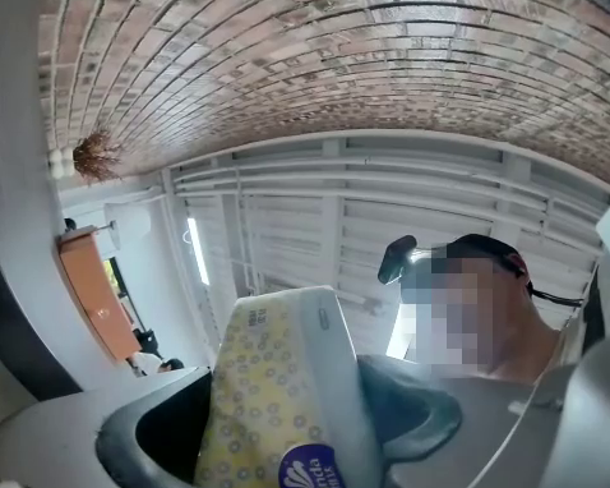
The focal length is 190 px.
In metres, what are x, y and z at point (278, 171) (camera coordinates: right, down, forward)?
(-0.261, -0.764, 1.971)

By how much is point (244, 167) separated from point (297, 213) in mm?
816

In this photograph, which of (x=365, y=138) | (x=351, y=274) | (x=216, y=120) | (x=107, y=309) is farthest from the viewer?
(x=351, y=274)

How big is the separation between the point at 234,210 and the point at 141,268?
7.297 ft

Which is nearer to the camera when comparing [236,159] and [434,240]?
[434,240]

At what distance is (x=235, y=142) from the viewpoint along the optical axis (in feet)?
5.296

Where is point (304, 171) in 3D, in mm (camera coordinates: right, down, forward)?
(3, -656, 1721)

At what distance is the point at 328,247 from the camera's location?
218.7 cm

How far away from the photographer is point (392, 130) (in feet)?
3.984

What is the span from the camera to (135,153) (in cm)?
123.0

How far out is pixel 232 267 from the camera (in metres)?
2.886

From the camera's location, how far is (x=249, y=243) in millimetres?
2701

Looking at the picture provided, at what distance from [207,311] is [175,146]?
340.5 centimetres

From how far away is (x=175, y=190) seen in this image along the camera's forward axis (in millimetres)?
2770

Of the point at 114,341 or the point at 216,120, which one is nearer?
the point at 114,341

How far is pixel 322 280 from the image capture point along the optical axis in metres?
2.348

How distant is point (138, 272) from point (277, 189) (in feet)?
10.217
